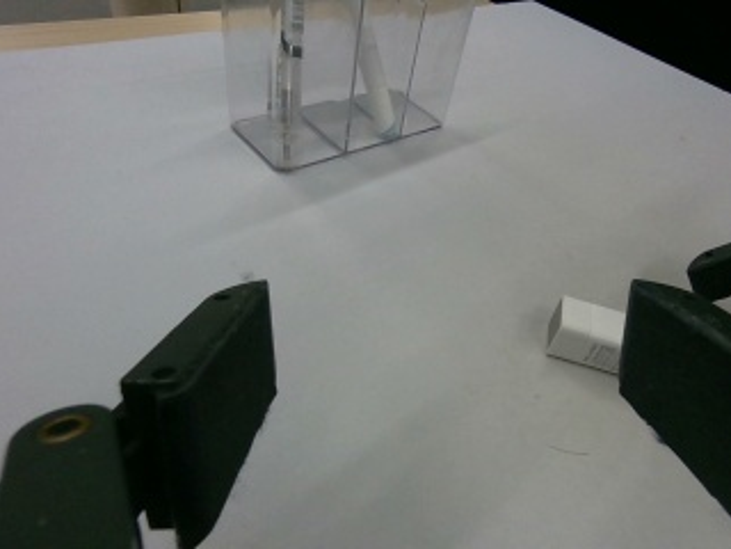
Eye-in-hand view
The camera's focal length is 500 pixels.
closer one (the point at (330, 94), the point at (33, 406)) - The point at (33, 406).
farther target (the tube at (380, 94), the point at (707, 186)) - The point at (707, 186).
the point at (323, 60) z-depth - 0.24 m.
depth reading for the point at (414, 406) - 0.18 m.
point-to-point distance the point at (33, 406)–the tube at (380, 94) - 0.21 m.
distance camera to the point at (387, 325) - 0.20 m.
line length the point at (330, 94) to the point at (323, 60) - 0.02 m.
